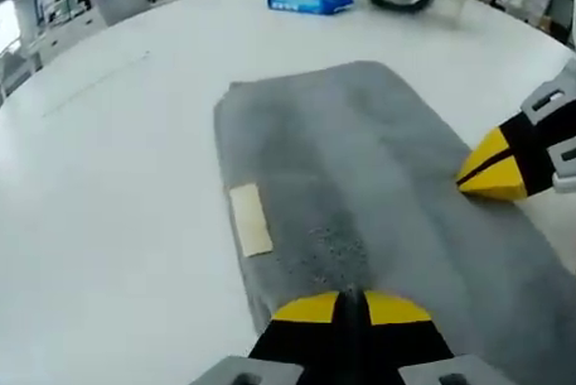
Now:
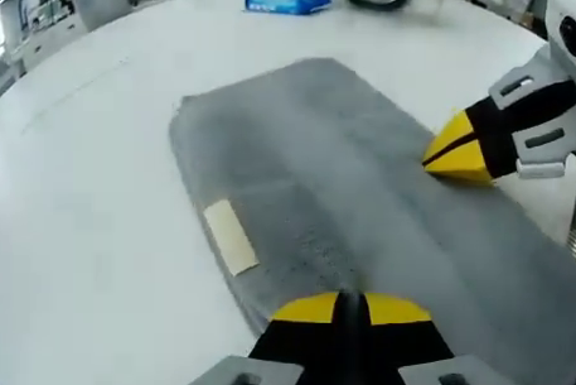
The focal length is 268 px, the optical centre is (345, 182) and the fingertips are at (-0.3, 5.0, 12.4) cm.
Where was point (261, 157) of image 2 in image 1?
[295, 149]
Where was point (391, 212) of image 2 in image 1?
[413, 220]
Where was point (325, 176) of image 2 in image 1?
[355, 177]
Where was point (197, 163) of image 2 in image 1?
[233, 146]
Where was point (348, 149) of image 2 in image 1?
[381, 154]
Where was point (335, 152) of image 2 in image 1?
[369, 155]
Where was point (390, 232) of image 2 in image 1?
[408, 239]
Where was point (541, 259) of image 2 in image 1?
[549, 275]
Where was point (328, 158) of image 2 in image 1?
[360, 160]
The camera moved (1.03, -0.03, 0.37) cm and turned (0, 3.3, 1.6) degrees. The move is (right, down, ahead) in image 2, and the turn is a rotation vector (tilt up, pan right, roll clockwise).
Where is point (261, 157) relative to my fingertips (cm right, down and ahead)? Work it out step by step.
In image 1: (295, 149)
Lens distortion: too large to triangulate
Depth by eye ~ 16.8 cm
Right of the camera ~ -5.5 cm
Down from the camera ~ -1.7 cm
Offset = (right, down, depth) - fingertips = (-5.5, -1.7, 16.8) - (-0.3, 5.0, 12.4) = (-5.2, -6.7, 4.4) cm
Between the fingers? no
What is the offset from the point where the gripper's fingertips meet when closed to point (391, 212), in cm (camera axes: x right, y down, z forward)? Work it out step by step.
In image 1: (413, 220)
Lens distortion: too large to triangulate
Depth by eye ~ 15.0 cm
Right of the camera = (x - centre x) * depth / focal length = (391 - 345) * 15.0 / 268 = 2.6 cm
Down from the camera = (y - centre y) * depth / focal length = (212 - 182) * 15.0 / 268 = 1.7 cm
Offset = (right, down, depth) - fingertips = (2.6, 1.7, 15.0) - (-0.3, 5.0, 12.4) = (2.9, -3.3, 2.6) cm
Between the fingers? no
